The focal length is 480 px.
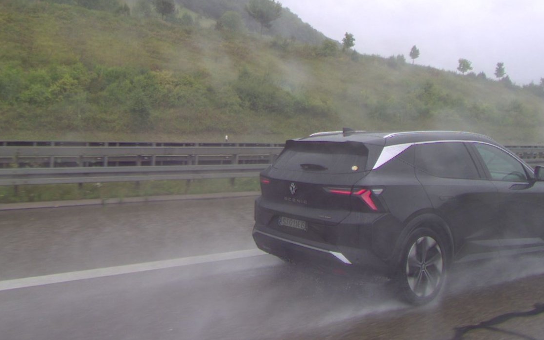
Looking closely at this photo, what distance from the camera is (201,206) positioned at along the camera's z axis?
3263 mm

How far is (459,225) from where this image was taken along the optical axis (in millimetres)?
4780

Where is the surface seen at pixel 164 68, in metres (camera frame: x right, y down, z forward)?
(-10.71, -9.75, 46.62)

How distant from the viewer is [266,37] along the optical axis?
2859 inches

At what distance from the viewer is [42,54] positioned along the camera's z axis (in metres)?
39.0

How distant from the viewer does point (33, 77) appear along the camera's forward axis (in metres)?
33.6

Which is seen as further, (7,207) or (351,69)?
(351,69)

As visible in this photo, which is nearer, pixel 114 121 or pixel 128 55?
pixel 114 121

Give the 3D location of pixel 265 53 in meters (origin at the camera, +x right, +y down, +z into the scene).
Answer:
(-0.97, -15.41, 65.90)

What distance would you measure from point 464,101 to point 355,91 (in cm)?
1811

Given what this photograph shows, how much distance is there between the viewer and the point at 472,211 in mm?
4961

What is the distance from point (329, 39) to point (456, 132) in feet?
86.1

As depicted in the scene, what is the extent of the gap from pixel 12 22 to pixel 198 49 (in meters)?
20.7

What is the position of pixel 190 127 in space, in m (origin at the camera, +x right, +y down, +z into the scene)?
(-6.38, -3.15, 36.92)

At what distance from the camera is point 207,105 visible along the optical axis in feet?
132

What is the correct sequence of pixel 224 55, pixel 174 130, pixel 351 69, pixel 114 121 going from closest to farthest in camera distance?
pixel 114 121, pixel 174 130, pixel 224 55, pixel 351 69

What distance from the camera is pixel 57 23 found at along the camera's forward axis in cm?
4806

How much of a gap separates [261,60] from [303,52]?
13.5 metres

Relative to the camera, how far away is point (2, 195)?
8773 mm

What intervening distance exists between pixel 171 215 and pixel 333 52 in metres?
78.7

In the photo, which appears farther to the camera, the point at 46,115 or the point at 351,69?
the point at 351,69

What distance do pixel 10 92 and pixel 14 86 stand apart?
3.66 feet

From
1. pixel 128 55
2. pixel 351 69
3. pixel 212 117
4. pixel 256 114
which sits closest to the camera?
pixel 212 117
